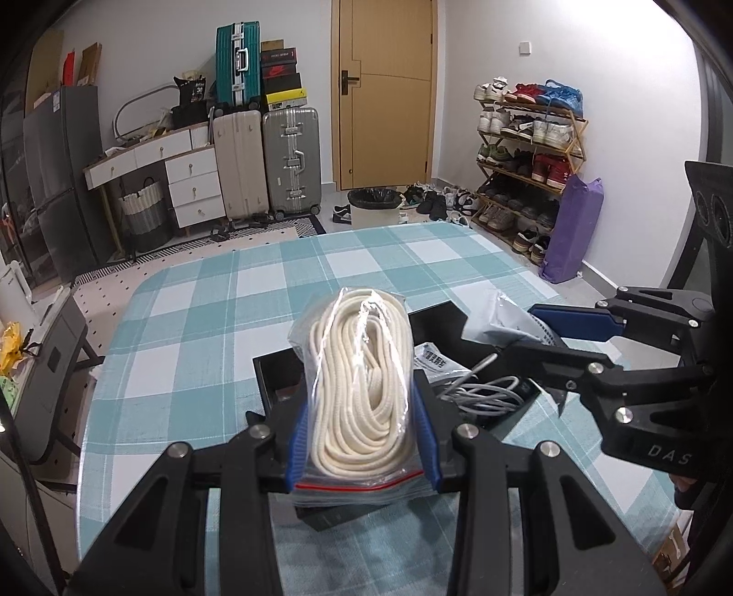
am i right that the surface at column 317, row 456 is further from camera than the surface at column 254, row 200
No
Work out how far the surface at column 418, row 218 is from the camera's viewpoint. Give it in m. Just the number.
1.8
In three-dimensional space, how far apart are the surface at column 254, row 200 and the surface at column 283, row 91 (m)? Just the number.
0.8
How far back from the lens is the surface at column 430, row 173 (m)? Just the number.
2.4
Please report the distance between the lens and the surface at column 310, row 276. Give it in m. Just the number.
0.4
